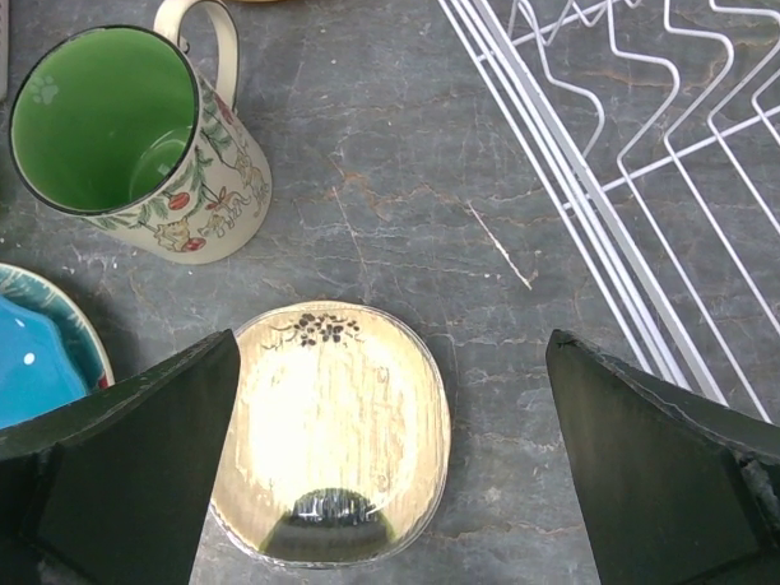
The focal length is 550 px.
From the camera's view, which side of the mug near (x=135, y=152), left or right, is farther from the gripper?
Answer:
left
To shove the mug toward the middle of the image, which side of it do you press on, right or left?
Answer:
left
